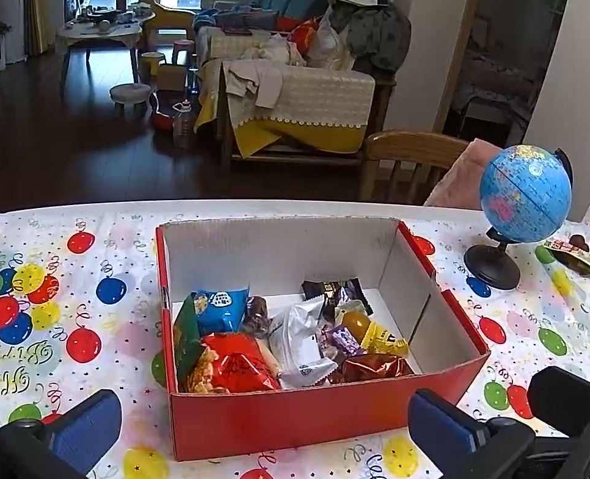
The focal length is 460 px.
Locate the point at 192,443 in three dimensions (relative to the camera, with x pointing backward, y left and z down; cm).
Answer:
(-34.7, 8.4, 16.9)

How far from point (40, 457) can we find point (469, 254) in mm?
709

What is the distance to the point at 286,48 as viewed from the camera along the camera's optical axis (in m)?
2.248

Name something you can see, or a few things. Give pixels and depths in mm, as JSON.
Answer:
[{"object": "wooden chair", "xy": [415, 146], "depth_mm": 1055}, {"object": "blue globe", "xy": [524, 202], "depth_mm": 559}, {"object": "red cardboard box", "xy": [301, 421], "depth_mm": 360}, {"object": "balloon-print tablecloth", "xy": [26, 318], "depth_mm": 463}, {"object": "blue packet", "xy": [218, 306], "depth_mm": 467}, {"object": "red packet", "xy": [237, 370], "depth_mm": 396}]

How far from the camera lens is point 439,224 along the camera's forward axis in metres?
0.769

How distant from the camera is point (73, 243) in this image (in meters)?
0.582

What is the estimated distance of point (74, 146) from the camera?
244.0cm

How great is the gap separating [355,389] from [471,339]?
0.142 metres

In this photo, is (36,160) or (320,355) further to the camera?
(36,160)

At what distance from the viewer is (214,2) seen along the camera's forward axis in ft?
13.642

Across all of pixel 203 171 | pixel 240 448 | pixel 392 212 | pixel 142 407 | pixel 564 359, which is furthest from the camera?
pixel 203 171

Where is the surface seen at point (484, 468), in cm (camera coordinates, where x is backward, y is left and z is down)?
(-7.3, -3.7, 4.2)

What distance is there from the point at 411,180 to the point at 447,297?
733 millimetres

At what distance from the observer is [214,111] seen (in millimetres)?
2164

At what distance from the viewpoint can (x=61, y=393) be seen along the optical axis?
0.395 m

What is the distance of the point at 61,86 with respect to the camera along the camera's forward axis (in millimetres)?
3234

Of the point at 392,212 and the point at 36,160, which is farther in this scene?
the point at 36,160

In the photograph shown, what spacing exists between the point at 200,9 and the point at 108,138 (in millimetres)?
2633
